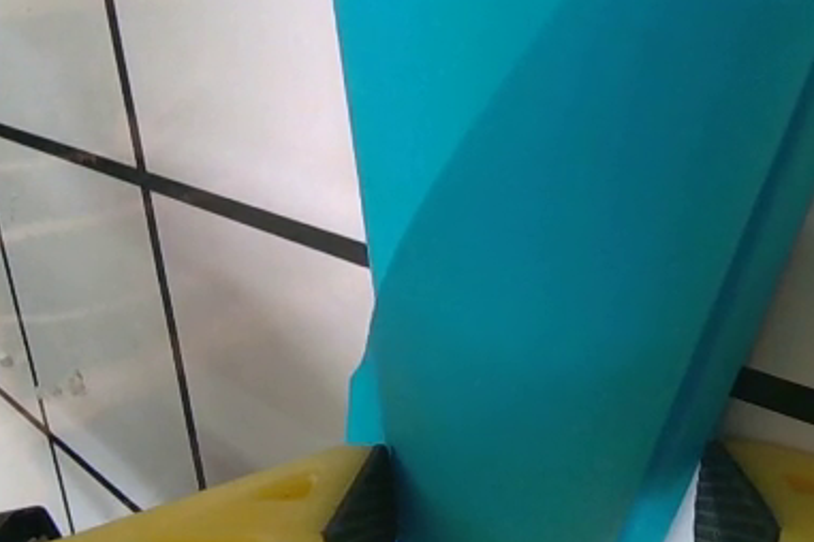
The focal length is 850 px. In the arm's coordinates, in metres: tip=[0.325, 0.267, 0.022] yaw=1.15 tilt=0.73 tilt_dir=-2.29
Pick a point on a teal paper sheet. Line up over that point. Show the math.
Teal paper sheet: pixel (614, 5)
Spot straight below the gripper: (549, 484)
Gap right in the picture ~ 0.008 m
Gap up in the picture ~ 0.052 m
Picture right, in the arm's axes = (cos(yaw), sin(yaw)) = (cos(1.15), sin(1.15)) = (0.408, 0.913)
Picture up, in the arm's axes = (-sin(yaw), cos(yaw)) = (-0.913, 0.408)
Move = gap right * picture right + gap up * picture up = 0.008 * (0.408, 0.913) + 0.052 * (-0.913, 0.408) = (-0.044, 0.029) m
Goal = tip + move = (0.325, 0.267) + (-0.044, 0.029) = (0.281, 0.296) m
Distance to move = sqrt((-0.044)**2 + 0.029**2) = 0.053 m
Already lined up (within 0.02 m)? 0.053 >= 0.02, so no
